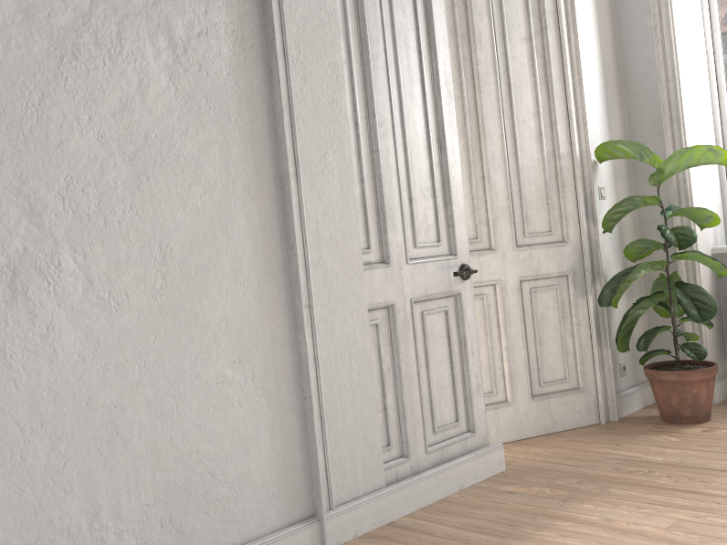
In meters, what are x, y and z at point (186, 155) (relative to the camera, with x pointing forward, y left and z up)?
(2.81, 0.62, 0.41)

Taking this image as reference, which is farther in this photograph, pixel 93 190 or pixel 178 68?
pixel 178 68

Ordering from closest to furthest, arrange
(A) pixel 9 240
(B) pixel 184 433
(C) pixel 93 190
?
(A) pixel 9 240
(C) pixel 93 190
(B) pixel 184 433

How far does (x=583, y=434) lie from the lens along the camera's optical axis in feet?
15.0

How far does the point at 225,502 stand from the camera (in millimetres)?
2846

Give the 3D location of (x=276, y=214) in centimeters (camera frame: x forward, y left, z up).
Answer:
(309, 33, 22)

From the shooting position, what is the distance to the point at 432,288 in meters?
3.78

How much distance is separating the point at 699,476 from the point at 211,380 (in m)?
2.22

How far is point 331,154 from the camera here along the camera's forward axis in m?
3.32

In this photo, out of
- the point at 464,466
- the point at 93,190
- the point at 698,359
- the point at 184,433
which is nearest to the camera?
the point at 93,190

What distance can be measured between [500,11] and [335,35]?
63.3 inches

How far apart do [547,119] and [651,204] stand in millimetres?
770

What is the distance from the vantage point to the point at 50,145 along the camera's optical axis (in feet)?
8.03

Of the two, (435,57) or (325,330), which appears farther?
(435,57)

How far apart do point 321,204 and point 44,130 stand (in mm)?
1172

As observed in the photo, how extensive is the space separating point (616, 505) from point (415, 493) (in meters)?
0.82

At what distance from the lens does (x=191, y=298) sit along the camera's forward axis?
2.79 meters

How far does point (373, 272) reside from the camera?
3490mm

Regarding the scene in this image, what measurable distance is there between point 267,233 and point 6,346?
1056 mm

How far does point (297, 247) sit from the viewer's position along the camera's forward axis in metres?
3.09

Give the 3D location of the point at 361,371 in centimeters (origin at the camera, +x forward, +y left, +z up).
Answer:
(338, 1, -41)

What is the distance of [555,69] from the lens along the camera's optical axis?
473 centimetres

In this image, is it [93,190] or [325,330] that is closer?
[93,190]
